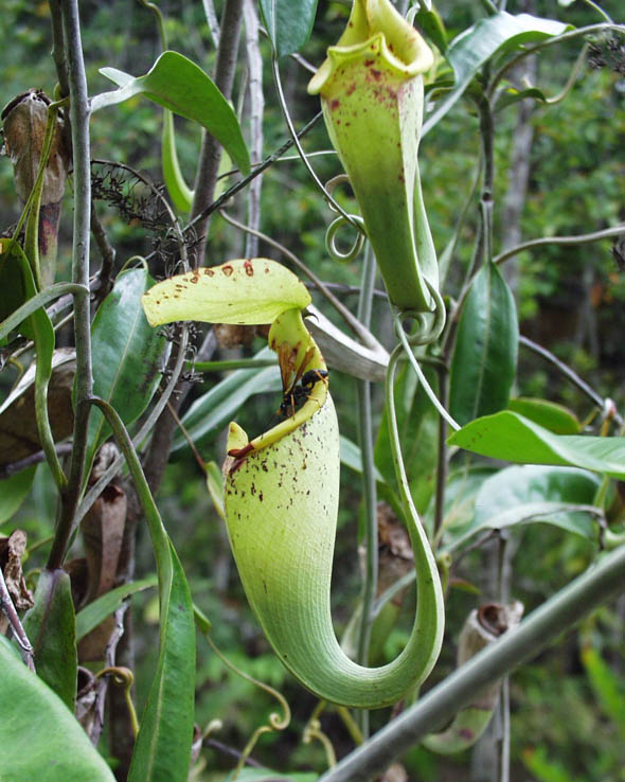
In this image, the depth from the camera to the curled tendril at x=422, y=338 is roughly 37 centimetres.
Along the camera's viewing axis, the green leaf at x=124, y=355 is 40 centimetres out.
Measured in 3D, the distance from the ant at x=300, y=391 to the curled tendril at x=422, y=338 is 5 centimetres.
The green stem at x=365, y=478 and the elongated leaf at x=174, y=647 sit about 15 centimetres from each other.
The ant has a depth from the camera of 37 centimetres.
